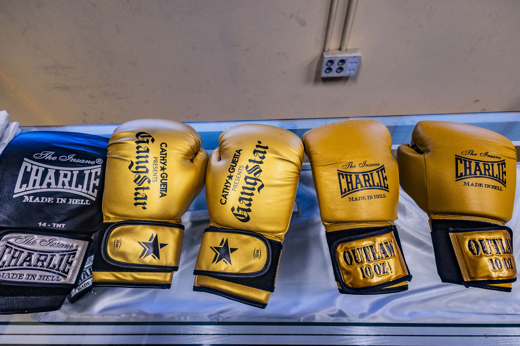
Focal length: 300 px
So which is larger, the white electrical outlet box located at (x=340, y=62) or else the gold boxing glove located at (x=248, y=211)?
The gold boxing glove
Planning a pinch grasp on the gold boxing glove located at (x=248, y=211): how wide is it? No need to be exact.
13 cm
